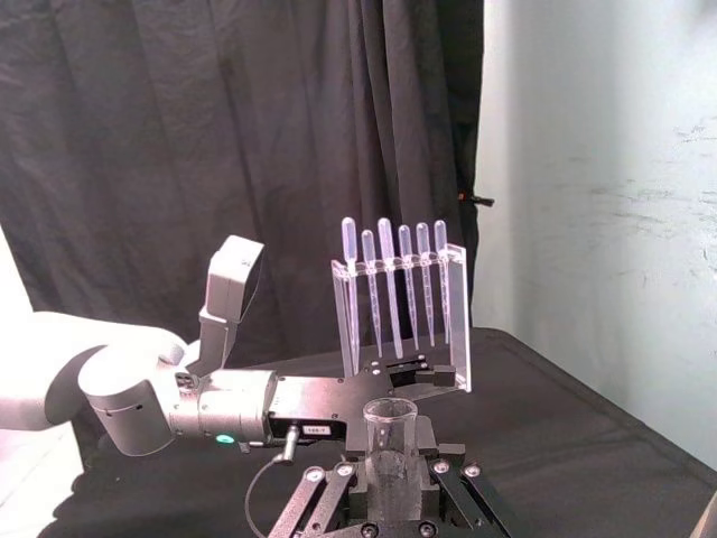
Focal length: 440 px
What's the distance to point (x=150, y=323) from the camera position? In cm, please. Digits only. 129.0
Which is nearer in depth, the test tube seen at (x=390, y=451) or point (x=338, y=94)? test tube seen at (x=390, y=451)
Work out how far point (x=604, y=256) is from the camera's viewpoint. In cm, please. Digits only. 89.4
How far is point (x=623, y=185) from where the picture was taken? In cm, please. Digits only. 81.9
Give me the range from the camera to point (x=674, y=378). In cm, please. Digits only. 76.3
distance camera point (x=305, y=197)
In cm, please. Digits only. 118.4
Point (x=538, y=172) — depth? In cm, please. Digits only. 108.7
